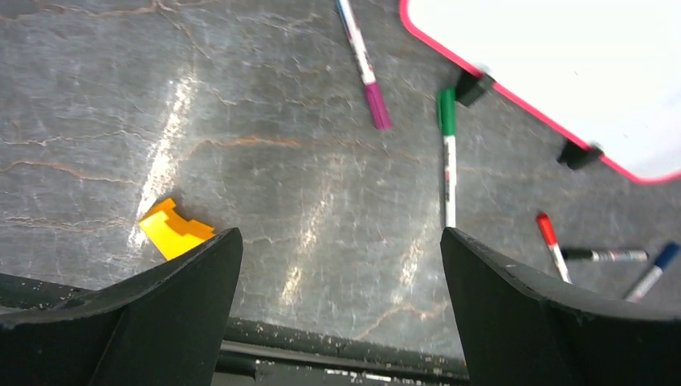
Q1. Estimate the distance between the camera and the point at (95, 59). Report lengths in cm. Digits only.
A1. 23.0

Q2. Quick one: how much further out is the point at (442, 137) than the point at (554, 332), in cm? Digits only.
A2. 25.0

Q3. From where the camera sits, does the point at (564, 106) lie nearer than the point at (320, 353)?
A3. Yes

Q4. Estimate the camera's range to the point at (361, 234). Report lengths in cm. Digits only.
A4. 32.4

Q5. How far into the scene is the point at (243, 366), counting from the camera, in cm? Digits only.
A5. 32.6

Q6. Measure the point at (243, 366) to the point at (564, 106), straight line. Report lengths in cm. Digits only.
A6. 37.5

